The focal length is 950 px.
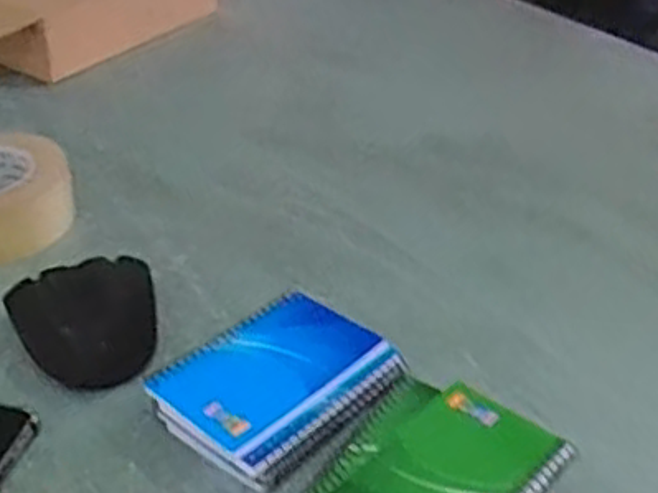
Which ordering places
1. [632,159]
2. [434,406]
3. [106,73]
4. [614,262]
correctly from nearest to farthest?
1. [434,406]
2. [614,262]
3. [632,159]
4. [106,73]

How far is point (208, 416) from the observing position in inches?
21.81

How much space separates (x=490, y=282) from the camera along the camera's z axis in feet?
2.403

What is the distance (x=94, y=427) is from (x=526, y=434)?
0.263 metres

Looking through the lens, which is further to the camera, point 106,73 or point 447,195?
point 106,73

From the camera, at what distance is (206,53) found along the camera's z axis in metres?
1.096

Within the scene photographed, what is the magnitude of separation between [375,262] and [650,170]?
0.985 ft

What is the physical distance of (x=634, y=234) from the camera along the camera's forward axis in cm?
78.2

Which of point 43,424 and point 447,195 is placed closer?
point 43,424

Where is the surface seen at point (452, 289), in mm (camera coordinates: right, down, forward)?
(94, 33, 723)

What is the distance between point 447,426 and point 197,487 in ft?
0.497

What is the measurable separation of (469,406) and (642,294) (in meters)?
0.221

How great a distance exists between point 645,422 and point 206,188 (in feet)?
1.348

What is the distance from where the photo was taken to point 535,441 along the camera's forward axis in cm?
55.8

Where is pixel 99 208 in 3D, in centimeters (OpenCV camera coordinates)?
(-19.6, -3.3, 81.2)

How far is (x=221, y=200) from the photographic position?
815mm

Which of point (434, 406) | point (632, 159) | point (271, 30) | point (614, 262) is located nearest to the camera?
point (434, 406)

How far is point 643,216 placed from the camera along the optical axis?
0.810 m

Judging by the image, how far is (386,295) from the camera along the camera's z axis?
71.0 centimetres

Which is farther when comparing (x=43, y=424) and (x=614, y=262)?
(x=614, y=262)

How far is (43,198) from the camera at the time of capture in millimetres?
759

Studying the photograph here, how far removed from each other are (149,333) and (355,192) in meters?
0.261

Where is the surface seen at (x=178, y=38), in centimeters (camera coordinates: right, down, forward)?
(-18.0, -24.9, 113.4)
